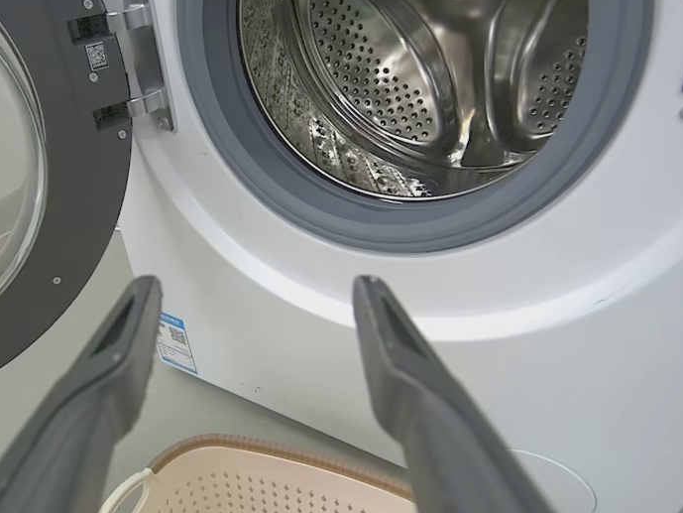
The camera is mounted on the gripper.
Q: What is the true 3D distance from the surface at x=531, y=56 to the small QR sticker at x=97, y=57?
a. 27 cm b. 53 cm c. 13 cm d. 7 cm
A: b. 53 cm
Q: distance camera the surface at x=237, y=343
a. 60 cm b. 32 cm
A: a. 60 cm
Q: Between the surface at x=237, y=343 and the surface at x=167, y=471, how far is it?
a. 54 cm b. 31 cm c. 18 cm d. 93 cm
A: c. 18 cm
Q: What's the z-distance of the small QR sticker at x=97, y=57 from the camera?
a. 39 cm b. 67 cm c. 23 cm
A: a. 39 cm
